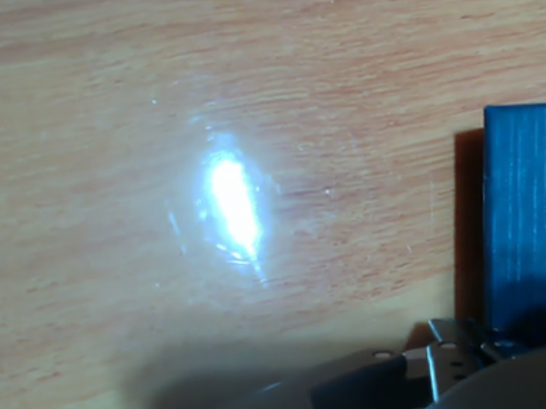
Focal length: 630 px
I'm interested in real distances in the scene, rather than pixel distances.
Point (122, 392) and point (257, 57) sit about 4.8 inches from each other.
The vector from point (185, 17) to point (14, 117) has a length of 2.6 inches.
Taking depth into account, point (359, 345) and point (451, 168) are 2.9 inches apart.
Measured from the camera, point (451, 168) is 9.0 inches away.
Measured from the camera, point (28, 197) is 8.4 inches away.
Point (122, 392) has a depth from the camera of 8.3 inches.
